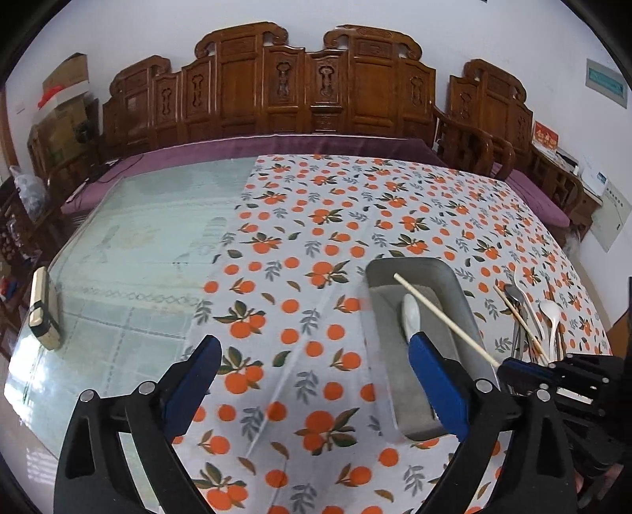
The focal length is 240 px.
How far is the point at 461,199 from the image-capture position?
0.52m

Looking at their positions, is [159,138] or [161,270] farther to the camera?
[159,138]

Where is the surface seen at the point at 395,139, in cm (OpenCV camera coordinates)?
(41.0, -61.7, 111.5)

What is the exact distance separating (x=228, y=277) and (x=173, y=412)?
28.4cm

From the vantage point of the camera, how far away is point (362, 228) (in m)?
0.41

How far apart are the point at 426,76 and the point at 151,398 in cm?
152.4

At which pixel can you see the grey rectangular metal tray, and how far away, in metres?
(454,285), 0.272 metres

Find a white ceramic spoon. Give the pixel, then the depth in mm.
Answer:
[411,312], 265 mm

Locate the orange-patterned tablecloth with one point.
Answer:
(316,221)

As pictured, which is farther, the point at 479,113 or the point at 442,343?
the point at 479,113

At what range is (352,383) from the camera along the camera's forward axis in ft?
0.76

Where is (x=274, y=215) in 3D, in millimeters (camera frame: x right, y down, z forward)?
(-76, -77, 438)

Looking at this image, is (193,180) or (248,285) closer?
(248,285)

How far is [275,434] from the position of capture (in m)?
0.19

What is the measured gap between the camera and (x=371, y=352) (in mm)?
237

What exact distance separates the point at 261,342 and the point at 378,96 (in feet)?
4.24

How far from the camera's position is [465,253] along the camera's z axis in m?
0.38

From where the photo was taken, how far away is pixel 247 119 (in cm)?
112.0

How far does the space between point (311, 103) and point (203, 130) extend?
2.025 feet

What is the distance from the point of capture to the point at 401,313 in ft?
0.96
